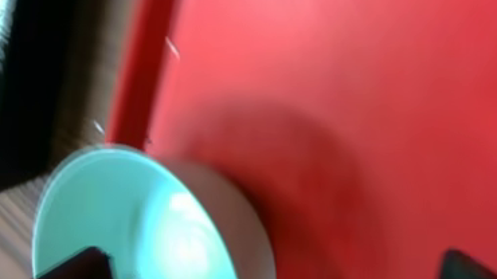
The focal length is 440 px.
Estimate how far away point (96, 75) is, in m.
0.24
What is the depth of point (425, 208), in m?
0.16
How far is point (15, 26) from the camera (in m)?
0.22
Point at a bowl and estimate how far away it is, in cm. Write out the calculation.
Pixel: (161, 213)
Opposite edges: (32, 250), (270, 250)
Size in the image = 270 - 32 = 238 px
Actual size ≈ 11.1 cm
Depth = focal length · actual size / size in the image = 440 · 11.1 / 238 = 20.5 cm
